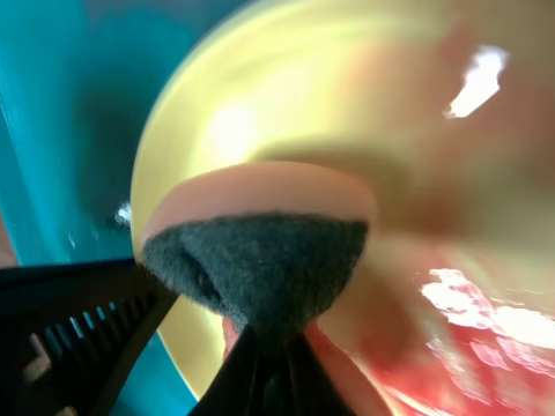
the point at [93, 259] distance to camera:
217mm
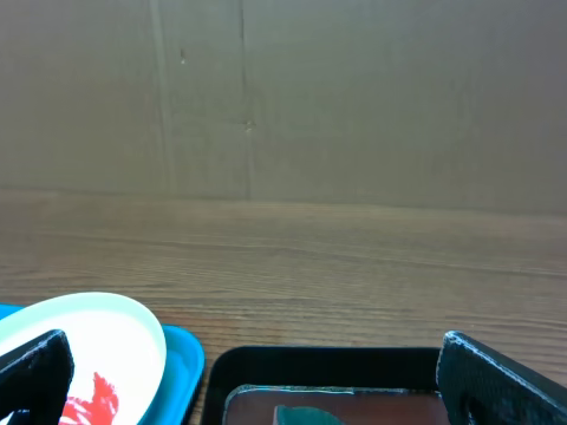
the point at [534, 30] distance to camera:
506mm
